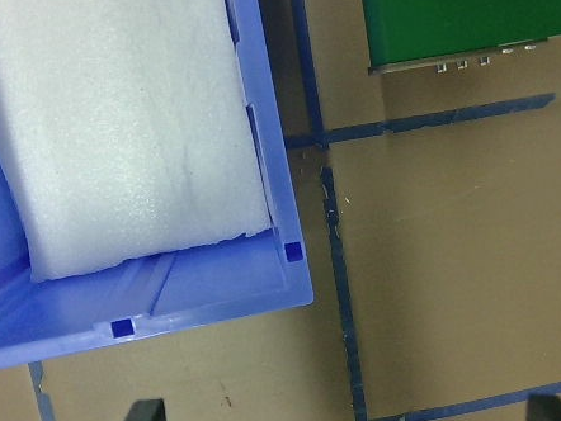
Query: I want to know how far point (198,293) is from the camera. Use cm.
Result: Estimated at 33.1 cm.
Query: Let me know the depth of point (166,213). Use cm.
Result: Looks like 40.2 cm.
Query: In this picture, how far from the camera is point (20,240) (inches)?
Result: 16.0 in, roughly.
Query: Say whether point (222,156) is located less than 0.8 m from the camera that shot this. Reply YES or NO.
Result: YES.
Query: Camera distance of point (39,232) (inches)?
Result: The camera is 15.6 in from point (39,232).
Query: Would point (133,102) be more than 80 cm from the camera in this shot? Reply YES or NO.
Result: NO.
